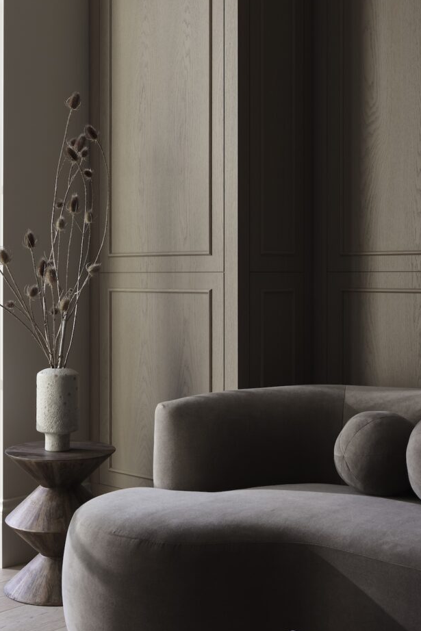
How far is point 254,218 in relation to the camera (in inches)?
131

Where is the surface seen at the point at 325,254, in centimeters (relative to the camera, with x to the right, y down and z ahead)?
(47, -25, 353)

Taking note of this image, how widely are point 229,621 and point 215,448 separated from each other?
27.0 inches

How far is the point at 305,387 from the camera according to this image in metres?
3.19

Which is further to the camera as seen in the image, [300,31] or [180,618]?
[300,31]

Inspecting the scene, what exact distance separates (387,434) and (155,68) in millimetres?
1832

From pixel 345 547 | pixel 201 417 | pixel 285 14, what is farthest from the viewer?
pixel 285 14

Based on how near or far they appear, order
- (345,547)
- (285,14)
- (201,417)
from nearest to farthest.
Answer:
(345,547) → (201,417) → (285,14)

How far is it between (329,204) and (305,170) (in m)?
0.17

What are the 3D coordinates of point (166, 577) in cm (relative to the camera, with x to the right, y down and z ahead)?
(-12, 71, 234)

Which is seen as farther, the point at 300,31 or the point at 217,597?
the point at 300,31

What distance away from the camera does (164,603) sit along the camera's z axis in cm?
233

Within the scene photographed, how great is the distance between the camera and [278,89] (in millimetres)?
3413

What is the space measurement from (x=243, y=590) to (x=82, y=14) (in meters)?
2.67

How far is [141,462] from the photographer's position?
3.67 m

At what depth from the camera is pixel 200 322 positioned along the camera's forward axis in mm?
3423

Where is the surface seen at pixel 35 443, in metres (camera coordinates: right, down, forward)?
(-0.69, 0.50, 3.37)

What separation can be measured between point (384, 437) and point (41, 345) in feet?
4.45

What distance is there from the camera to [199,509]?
2.51 metres

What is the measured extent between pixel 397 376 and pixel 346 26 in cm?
142

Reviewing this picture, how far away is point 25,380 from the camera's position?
3.60m

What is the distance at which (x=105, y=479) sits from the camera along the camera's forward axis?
152 inches
